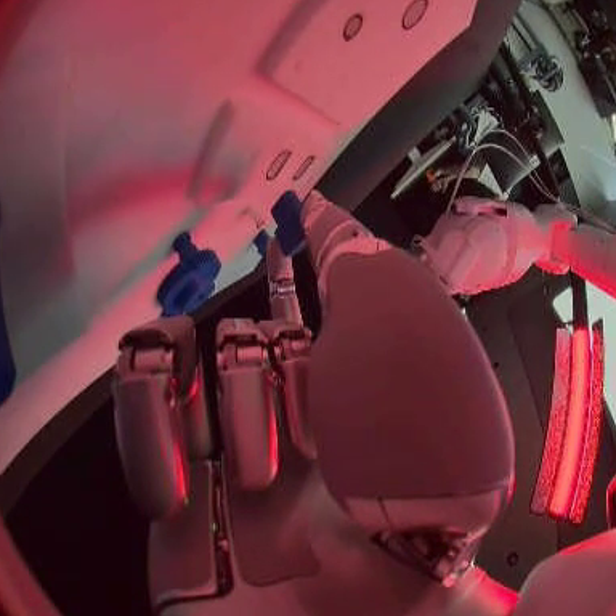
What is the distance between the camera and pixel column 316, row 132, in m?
around 0.139 m
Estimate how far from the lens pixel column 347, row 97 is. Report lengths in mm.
around 121 mm
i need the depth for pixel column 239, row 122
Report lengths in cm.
around 8.7 cm
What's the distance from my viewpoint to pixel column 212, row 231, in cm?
around 15.9 cm
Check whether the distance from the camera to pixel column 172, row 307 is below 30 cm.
yes
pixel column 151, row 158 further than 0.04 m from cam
yes
